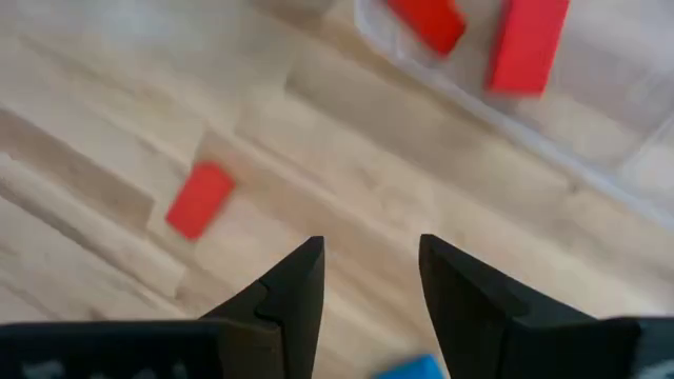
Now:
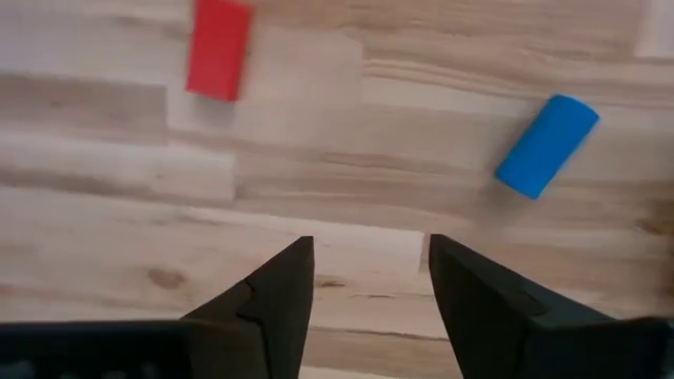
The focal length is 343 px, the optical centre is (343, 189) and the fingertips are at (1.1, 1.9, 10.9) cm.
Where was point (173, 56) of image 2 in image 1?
[169, 184]
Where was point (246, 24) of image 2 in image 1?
[228, 191]
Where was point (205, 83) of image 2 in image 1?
[179, 223]
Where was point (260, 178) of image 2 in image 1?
[198, 294]
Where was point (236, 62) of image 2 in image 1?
[210, 213]
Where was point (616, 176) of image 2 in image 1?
out of view
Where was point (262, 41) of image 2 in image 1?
[234, 208]
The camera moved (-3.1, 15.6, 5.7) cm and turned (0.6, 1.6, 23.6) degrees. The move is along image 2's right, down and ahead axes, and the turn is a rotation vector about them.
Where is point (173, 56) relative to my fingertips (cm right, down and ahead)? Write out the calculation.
Match in image 1: (169, 184)
Lens distortion: small
With the camera's turn undone = (169, 184) rotated by (-0.6, -1.6, -23.6) degrees = (170, 261)
Parallax in y = 261 - 56 = 205 px
Pixels from centre = 261 - 189 = 72 px
Depth = (focal length * move down - pixels from centre * move ahead) / parallax = (343 * 15.6 - 72 * 5.7) / 205 = (5350.8 - 410.4) / 205 = 4940.4 / 205 = 24.1 cm
Right of the camera: about -12.1 cm
Down from the camera: about -9.5 cm
Offset = (right, down, depth) - fingertips = (-12.1, -9.5, 24.1) - (1.1, 1.9, 10.9) = (-13.2, -11.4, 13.2) cm
Would the fingertips close on that exact spot? no
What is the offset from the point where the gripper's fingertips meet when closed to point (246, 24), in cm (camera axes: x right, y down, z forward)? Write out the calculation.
Match in image 1: (228, 191)
Lens distortion: small
With the camera's turn undone = (228, 191) rotated by (-0.6, -1.6, -23.6) degrees = (229, 243)
Parallax in y = 243 - 24 = 219 px
Pixels from centre = 243 - 189 = 54 px
Depth = (focal length * move down - pixels from centre * move ahead) / parallax = (343 * 15.6 - 54 * 5.7) / 219 = (5350.8 - 307.8) / 219 = 5043 / 219 = 23.0 cm
Right of the camera = (x - centre x) * depth / focal length = (246 - 343) * 23.0 / 343 = -6.5 cm
Down from the camera = (y - centre y) * depth / focal length = (24 - 189) * 23.0 / 343 = -11.1 cm
Offset = (right, down, depth) - fingertips = (-6.5, -11.1, 23.0) - (1.1, 1.9, 10.9) = (-7.6, -13.0, 12.1) cm
Would the fingertips close on that exact spot? no
